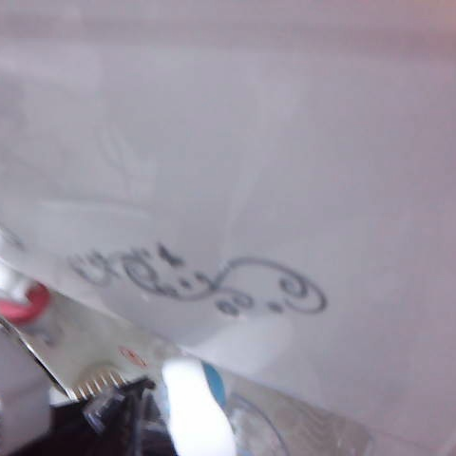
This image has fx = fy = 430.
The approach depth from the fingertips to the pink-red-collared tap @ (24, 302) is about 9.9 centimetres.
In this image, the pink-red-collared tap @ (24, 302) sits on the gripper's left.
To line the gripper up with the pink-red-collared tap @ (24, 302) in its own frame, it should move 6.8 centimetres left and 6.2 centimetres down.
